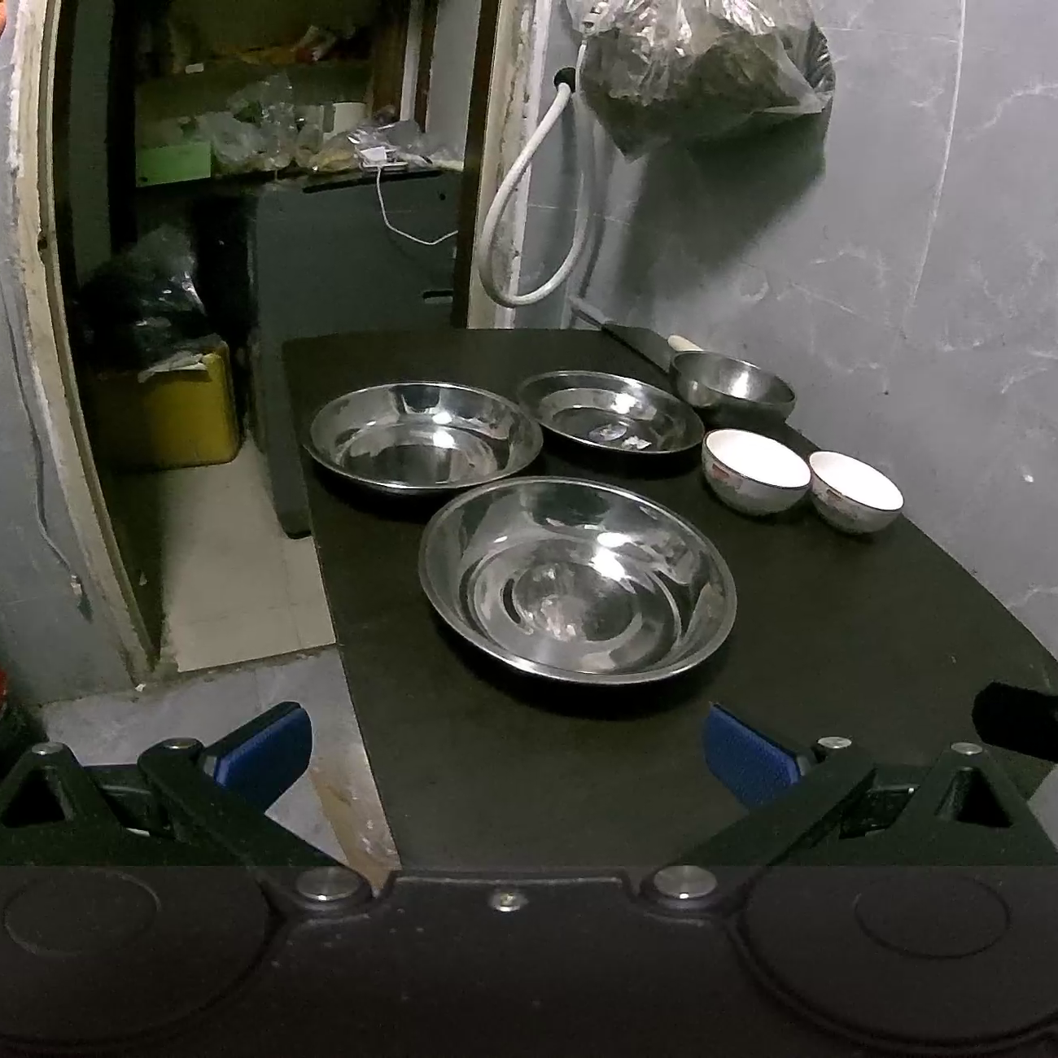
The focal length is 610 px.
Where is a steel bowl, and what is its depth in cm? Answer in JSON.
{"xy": [566, 578], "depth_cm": 33.9}
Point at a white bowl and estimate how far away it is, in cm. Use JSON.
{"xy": [755, 475], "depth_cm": 43.5}
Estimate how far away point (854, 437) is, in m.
0.519
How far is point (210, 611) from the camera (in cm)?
129.0
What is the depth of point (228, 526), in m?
1.532
